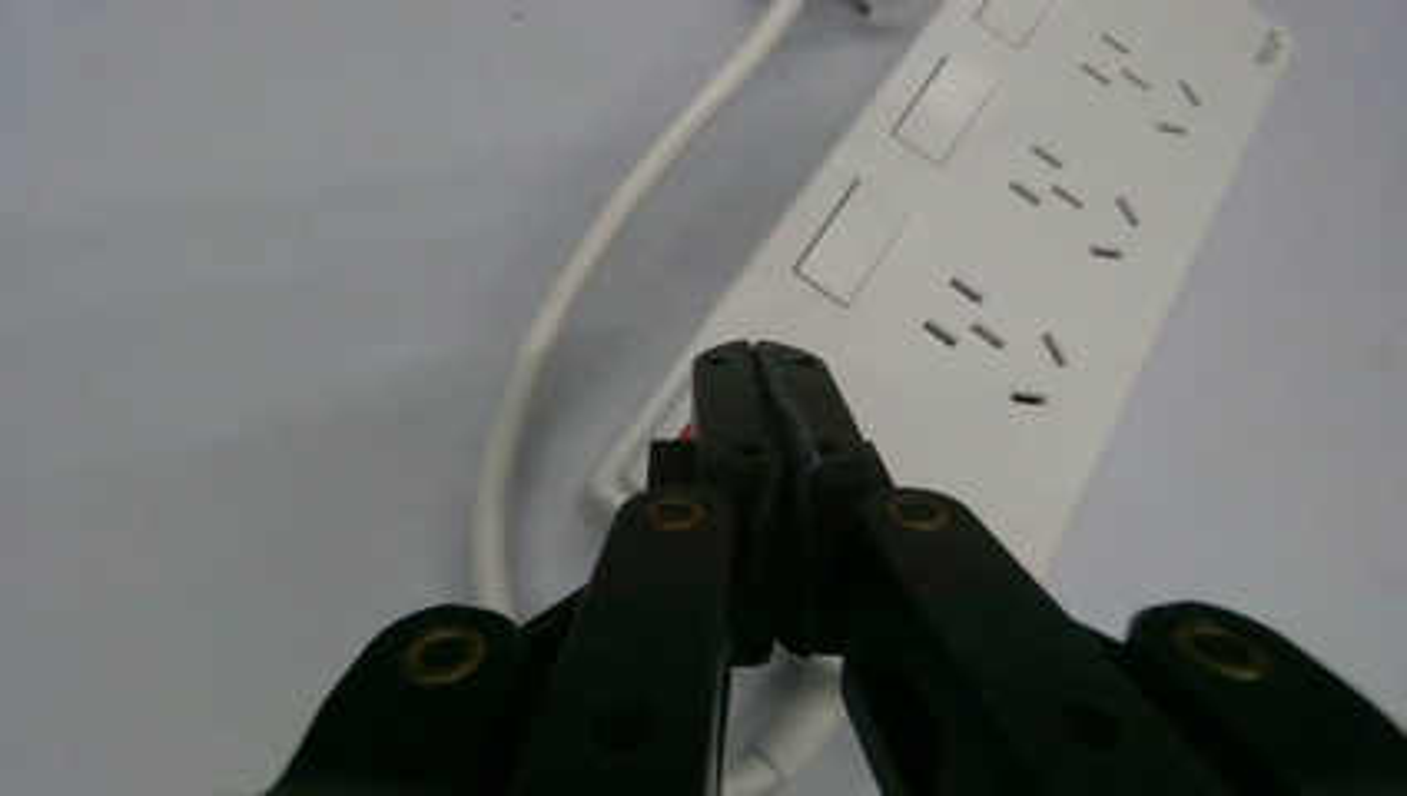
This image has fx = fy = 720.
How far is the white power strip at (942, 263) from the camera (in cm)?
16.2
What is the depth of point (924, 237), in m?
0.160
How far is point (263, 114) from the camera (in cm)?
16.7
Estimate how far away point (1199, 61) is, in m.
0.190
